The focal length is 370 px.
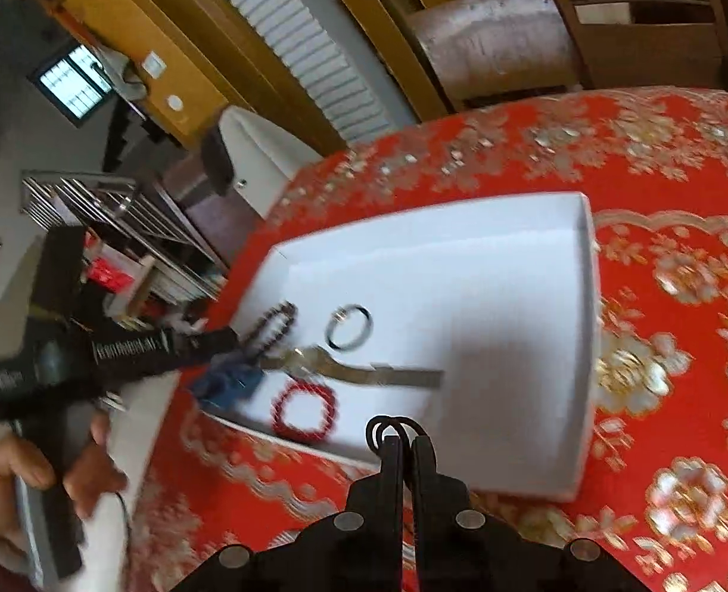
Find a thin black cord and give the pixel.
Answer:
[386, 422]

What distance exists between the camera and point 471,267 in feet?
0.932

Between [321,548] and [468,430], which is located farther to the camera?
[468,430]

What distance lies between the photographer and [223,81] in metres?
0.916

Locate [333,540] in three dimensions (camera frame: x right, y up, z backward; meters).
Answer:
(-0.008, -0.051, -0.066)

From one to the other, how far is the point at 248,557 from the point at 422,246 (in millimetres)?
301

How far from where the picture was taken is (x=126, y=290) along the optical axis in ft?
7.866

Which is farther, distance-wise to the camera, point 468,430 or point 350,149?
point 350,149

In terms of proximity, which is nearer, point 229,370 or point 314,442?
point 314,442

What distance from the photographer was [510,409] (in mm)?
199

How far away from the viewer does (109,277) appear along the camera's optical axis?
2.358m

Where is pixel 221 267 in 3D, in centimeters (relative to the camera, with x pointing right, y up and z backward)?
(-46.2, 10.4, -113.8)

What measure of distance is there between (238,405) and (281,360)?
0.220 ft

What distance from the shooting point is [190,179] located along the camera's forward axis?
3.114 feet

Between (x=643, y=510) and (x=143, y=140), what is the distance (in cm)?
414.5

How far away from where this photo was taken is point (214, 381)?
312 mm

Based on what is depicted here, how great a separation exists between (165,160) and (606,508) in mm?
3749

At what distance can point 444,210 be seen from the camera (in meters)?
0.301
